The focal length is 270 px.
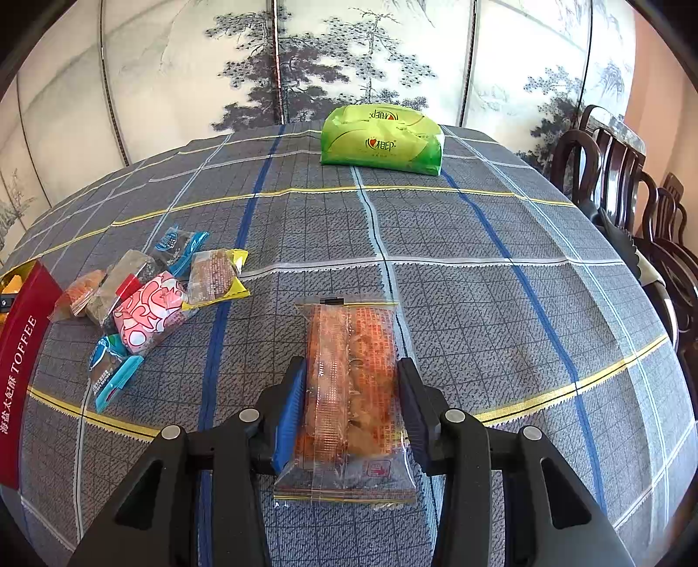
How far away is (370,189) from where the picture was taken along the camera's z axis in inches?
9.61

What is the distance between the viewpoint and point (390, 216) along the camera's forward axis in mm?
215

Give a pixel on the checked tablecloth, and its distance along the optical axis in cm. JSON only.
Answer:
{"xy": [480, 284], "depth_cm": 16.8}

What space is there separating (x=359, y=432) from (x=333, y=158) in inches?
10.70

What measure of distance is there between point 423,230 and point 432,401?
0.498 feet

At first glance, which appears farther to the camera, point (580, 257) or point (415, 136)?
point (415, 136)

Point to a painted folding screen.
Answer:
(306, 61)

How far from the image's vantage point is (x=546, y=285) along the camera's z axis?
0.168 metres

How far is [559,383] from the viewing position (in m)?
0.118

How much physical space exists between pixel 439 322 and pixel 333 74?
61.8 cm

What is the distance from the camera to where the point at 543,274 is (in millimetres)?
176

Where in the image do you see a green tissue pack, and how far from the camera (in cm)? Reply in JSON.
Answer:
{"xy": [382, 140], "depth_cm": 24.6}

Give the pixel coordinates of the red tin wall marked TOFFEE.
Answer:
(22, 362)

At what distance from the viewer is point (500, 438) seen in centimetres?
6.6

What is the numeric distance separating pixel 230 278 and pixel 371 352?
0.091m

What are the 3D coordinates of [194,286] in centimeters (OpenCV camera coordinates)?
(-9.1, -0.6, 13.8)

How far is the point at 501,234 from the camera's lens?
0.206 metres

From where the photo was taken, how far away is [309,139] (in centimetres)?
35.1

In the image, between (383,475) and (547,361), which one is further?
(547,361)

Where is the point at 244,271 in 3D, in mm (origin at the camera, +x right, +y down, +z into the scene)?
(-72, -16, 174)

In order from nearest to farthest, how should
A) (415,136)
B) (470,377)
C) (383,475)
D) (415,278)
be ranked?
(383,475) → (470,377) → (415,278) → (415,136)
